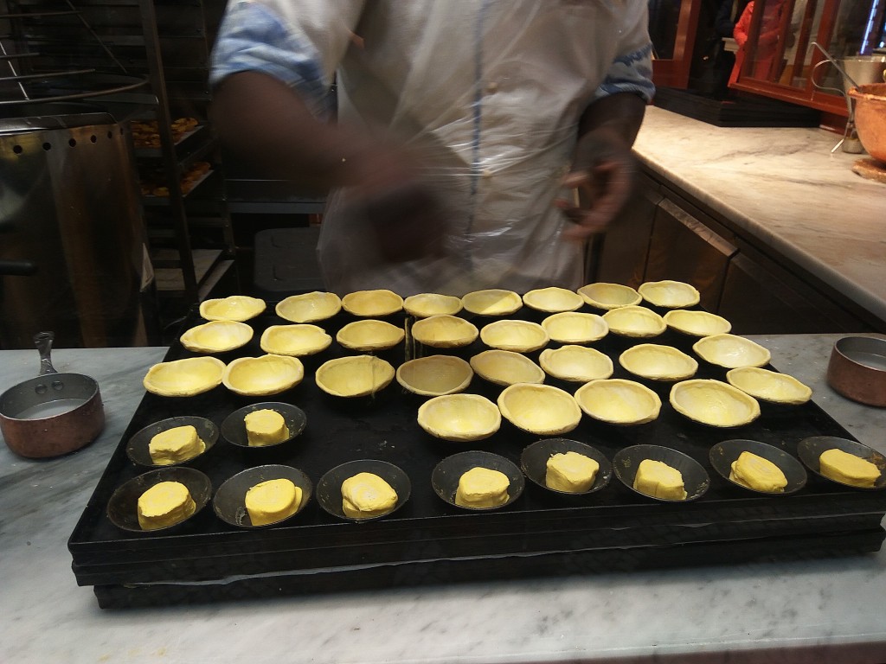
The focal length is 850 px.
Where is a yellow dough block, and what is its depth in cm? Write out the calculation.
Position in the image: (164, 506)
Edges: (138, 516), (189, 494)
Apparent span = sqrt((189 - 138)**2 + (516 - 494)**2) = 56 px
Real span ~ 4.3 cm
Depth = focal length * real span / apparent span = 850 * 4.3 / 56 = 65.3 cm
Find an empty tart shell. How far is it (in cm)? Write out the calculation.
Position in the image: (714, 403)
Edges: (670, 394), (760, 412)
Apparent span = sqrt((760 - 670)**2 + (412 - 394)**2) = 92 px
Real span ~ 8.9 cm
Depth = focal length * real span / apparent span = 850 * 8.9 / 92 = 82.2 cm
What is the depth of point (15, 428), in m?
0.75
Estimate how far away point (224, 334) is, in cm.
93.1
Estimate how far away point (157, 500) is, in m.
0.66
